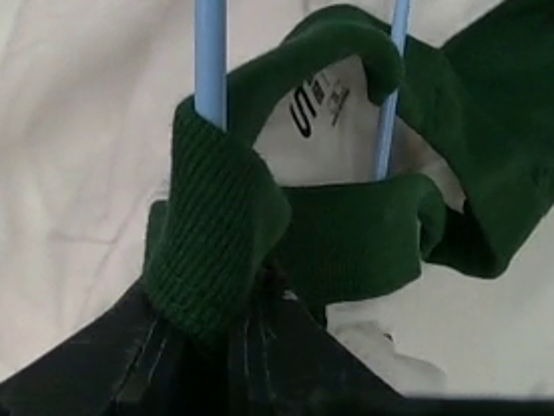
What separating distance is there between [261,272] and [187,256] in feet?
0.07

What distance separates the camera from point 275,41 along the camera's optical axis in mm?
399

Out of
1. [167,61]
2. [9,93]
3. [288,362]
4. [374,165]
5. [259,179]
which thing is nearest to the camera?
[288,362]

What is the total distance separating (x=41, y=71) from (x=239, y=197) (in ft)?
1.17

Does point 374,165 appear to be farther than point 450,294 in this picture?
No

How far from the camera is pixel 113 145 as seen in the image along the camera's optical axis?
0.43 meters

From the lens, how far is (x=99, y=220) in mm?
436

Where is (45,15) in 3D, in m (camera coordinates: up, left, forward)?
(0.107, 0.128, 0.426)

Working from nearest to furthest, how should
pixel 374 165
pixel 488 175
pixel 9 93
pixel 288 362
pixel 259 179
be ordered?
pixel 288 362 → pixel 259 179 → pixel 374 165 → pixel 488 175 → pixel 9 93

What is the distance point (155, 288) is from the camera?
0.11 m

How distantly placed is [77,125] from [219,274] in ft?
1.14

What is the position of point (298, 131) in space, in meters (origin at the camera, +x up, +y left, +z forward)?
(0.016, -0.004, 0.169)

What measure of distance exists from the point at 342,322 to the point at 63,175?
299 millimetres

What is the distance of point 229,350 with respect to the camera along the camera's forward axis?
0.331 feet

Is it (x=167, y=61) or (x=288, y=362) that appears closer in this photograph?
(x=288, y=362)

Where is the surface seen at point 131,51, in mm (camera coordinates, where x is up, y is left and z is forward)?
(86, 80, 424)

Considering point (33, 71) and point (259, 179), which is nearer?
point (259, 179)

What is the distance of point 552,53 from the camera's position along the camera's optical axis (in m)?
0.26

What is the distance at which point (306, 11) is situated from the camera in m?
0.40

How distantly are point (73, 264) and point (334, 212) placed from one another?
0.30 meters

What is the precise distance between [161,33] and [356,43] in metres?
0.27

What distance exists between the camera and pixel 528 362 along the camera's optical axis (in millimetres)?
410

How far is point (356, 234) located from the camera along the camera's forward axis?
0.565ft
